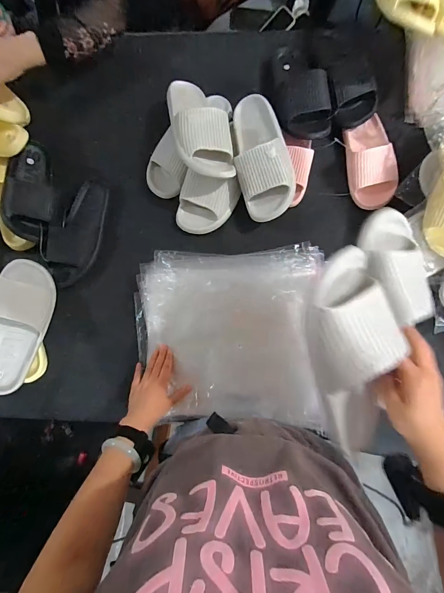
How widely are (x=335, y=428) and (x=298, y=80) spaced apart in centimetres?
70.8

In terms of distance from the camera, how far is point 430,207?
541 millimetres

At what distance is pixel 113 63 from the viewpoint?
2.407 feet

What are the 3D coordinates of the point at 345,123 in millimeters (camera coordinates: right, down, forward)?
(280, -390, 670)

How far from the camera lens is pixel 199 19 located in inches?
44.34

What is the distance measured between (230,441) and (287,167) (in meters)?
0.52

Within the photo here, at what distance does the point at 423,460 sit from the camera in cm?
33.6

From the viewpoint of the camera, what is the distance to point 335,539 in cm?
23.9

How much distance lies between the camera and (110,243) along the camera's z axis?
0.70m

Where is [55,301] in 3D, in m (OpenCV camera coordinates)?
(-0.371, 0.011, 0.660)

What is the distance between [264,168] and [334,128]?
0.716ft

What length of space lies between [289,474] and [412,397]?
0.528 ft

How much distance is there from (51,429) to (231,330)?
816 millimetres

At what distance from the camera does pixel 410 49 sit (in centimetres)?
70.2

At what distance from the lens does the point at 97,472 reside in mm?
430

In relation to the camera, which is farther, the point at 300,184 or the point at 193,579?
the point at 300,184

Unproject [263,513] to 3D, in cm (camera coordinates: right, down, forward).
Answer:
(3.8, 19.8, 27.1)

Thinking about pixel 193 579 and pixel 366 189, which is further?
pixel 366 189

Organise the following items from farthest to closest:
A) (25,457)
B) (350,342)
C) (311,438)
(25,457), (311,438), (350,342)

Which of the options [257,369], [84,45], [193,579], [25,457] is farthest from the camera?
[25,457]

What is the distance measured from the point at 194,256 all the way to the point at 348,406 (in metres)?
0.41

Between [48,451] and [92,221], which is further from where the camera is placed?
[48,451]

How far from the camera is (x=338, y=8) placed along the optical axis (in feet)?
3.22
